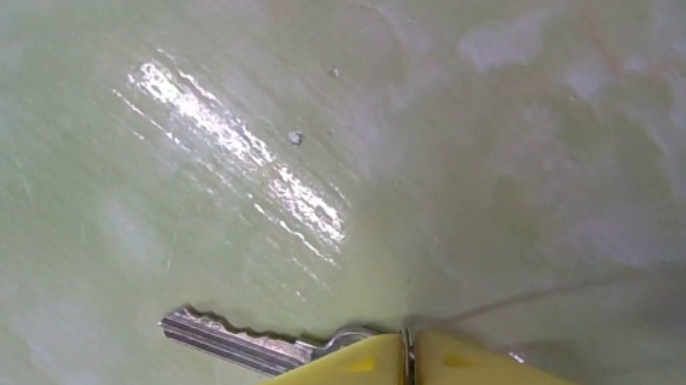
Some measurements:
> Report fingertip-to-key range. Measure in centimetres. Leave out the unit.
3.2
